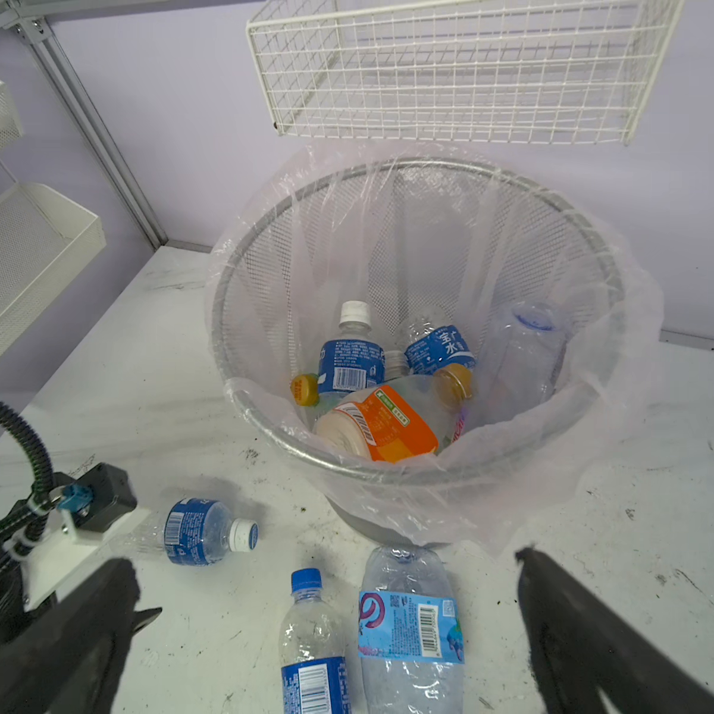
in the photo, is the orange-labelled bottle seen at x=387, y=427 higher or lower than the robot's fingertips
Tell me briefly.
The orange-labelled bottle seen at x=387, y=427 is higher in the photo.
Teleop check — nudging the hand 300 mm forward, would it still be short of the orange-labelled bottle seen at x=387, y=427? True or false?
false
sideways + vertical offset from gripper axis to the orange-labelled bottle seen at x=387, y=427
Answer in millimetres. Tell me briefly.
Go 58 mm right and 116 mm down.
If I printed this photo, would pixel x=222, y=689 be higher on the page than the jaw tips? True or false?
False.
